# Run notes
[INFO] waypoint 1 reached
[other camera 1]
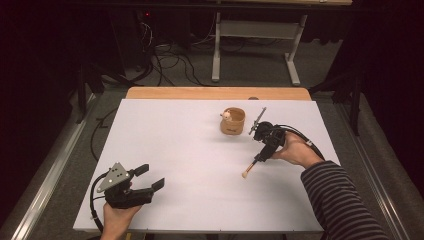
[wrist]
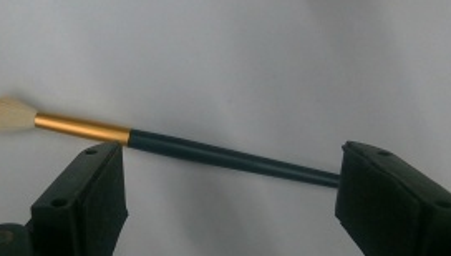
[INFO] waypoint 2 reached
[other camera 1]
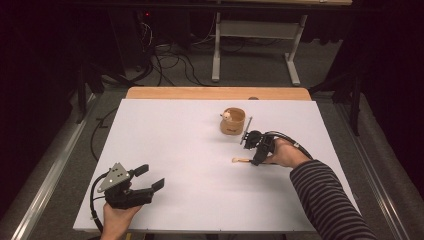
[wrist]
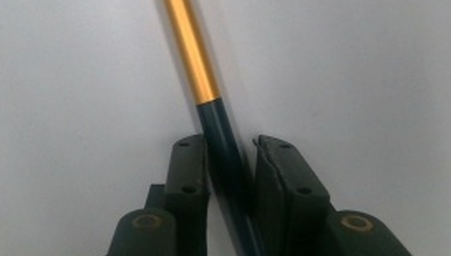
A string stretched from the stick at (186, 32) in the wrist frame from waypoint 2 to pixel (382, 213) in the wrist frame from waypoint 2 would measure 8.0 centimetres.
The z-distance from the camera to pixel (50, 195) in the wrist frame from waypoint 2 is 10.5 centimetres.
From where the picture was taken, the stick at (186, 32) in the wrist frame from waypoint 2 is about 9.9 centimetres away.
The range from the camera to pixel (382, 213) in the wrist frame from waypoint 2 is 11.3 centimetres.
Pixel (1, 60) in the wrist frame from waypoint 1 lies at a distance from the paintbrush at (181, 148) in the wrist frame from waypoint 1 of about 7.7 centimetres.
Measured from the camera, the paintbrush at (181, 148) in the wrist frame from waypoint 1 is 14.0 centimetres away.
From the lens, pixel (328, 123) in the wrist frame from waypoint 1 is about 15.5 centimetres away.
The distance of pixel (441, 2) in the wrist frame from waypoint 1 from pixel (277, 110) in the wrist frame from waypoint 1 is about 8.2 centimetres.
